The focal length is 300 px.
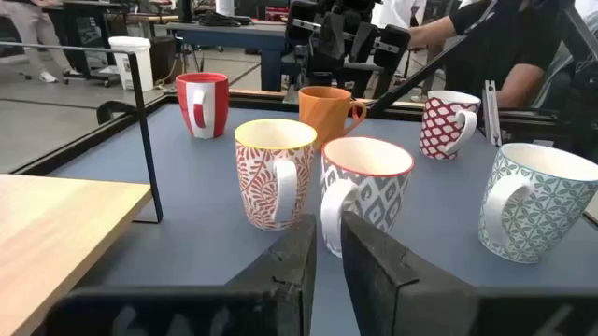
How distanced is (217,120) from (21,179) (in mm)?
284

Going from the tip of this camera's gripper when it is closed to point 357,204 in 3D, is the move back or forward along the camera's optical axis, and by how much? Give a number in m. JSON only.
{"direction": "forward", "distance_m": 0.146}

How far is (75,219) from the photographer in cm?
27.2

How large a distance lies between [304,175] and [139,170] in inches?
10.84

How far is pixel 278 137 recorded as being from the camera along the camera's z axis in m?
0.348

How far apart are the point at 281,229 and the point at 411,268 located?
28.3 cm

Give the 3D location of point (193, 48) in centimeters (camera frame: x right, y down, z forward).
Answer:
(-45.8, -52.5, 128.2)

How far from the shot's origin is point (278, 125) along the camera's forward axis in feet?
1.146

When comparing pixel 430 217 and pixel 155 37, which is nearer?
pixel 430 217

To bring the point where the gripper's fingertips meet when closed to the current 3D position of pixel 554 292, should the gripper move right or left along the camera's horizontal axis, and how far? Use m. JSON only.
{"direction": "right", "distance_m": 0.020}

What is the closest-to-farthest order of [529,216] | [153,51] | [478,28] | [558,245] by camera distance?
[529,216] → [558,245] → [478,28] → [153,51]

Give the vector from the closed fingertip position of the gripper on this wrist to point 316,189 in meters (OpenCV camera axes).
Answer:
(0.010, 0.007, 0.311)

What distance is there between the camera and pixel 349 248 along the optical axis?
92 millimetres

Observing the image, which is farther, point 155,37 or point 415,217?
point 155,37

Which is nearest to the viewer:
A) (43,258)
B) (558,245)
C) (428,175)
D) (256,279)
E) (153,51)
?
(256,279)

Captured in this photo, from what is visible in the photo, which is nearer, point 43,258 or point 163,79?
point 43,258

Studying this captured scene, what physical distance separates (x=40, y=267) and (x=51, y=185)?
5.05 inches

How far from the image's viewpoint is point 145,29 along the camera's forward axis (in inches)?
172.73

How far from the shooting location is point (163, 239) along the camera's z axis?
0.317 m

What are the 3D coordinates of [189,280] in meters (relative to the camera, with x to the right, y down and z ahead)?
(-0.102, 0.099, 0.273)

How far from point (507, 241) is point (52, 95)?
179.82 inches

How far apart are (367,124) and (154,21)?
4.783 metres

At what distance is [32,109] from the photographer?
318.1 centimetres

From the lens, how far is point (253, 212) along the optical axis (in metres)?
0.326

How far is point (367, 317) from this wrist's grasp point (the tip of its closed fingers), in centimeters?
3.8

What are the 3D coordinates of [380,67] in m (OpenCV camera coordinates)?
(0.128, -0.167, 0.486)

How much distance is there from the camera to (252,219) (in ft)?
1.104
